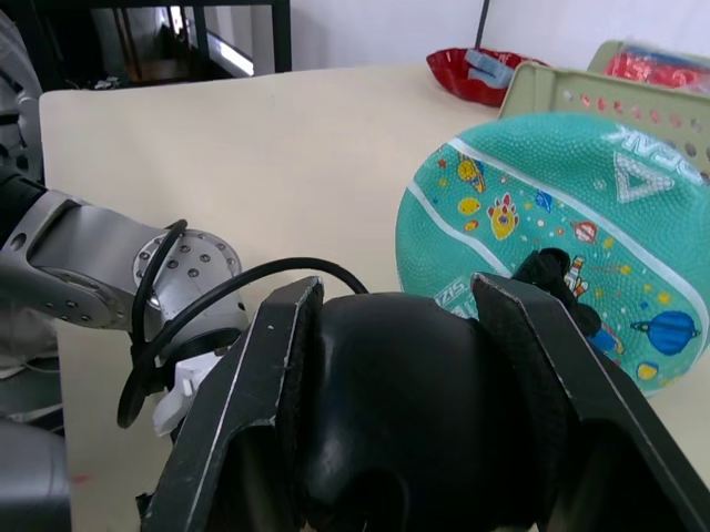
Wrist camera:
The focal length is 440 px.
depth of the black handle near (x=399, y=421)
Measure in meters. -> 0.065 m
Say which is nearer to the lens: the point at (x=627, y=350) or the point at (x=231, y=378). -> the point at (x=231, y=378)
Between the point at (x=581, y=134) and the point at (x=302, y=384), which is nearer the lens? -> the point at (x=302, y=384)
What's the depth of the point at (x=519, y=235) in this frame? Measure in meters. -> 0.228 m
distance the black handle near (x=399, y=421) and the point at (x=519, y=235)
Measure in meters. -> 0.185 m
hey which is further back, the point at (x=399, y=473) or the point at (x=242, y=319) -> the point at (x=242, y=319)
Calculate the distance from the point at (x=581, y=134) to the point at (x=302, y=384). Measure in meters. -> 0.214 m
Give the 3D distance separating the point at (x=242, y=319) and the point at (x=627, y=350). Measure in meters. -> 0.189 m
